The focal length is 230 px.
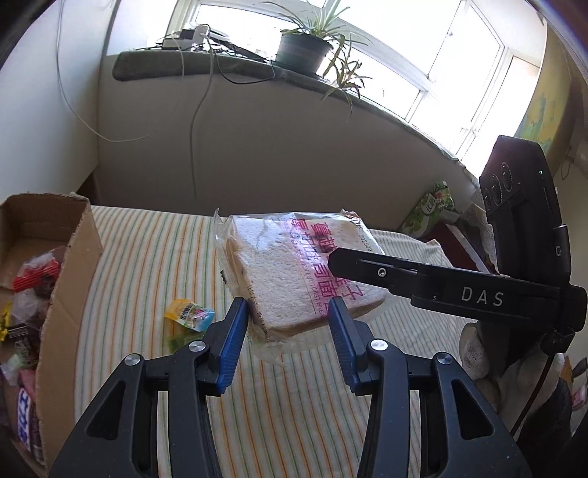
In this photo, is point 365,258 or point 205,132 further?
point 205,132

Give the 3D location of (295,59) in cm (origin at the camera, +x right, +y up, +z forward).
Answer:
(1.4, 46.7, 43.0)

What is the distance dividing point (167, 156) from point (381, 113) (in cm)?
61.3

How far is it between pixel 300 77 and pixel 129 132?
0.453m

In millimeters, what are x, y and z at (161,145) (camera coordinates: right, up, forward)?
(-331, 257, 475)

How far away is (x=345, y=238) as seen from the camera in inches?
6.63

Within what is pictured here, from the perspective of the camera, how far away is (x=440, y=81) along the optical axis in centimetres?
106.1

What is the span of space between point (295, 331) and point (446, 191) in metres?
0.948

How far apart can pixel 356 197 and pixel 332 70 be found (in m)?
0.459

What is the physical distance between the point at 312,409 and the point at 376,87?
1623 mm

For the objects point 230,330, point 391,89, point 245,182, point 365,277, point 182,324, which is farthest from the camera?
point 391,89

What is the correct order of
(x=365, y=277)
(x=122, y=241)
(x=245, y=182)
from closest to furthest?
(x=365, y=277)
(x=122, y=241)
(x=245, y=182)

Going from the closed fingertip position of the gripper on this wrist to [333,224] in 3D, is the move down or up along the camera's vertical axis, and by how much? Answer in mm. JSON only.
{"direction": "up", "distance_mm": 50}

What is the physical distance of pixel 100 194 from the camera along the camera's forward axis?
51.7 cm

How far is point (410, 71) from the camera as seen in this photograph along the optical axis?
1.029 m

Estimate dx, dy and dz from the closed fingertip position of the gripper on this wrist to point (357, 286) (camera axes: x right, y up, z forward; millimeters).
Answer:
(45, 7, 12)

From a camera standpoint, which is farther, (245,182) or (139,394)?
(245,182)

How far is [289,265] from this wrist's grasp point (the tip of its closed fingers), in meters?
0.023

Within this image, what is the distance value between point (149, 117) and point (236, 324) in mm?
571

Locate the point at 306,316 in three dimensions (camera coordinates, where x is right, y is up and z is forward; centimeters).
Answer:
(0.9, -3.8, 11.7)

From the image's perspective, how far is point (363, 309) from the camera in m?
0.136

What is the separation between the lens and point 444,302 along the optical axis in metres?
0.078

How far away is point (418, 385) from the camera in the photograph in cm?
6.1

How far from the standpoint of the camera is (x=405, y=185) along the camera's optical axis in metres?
0.780

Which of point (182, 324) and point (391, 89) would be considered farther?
point (391, 89)

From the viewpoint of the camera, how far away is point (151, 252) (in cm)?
20.8

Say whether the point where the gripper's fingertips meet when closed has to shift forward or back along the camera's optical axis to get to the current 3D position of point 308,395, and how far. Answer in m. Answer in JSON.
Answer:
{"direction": "forward", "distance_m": 0.036}
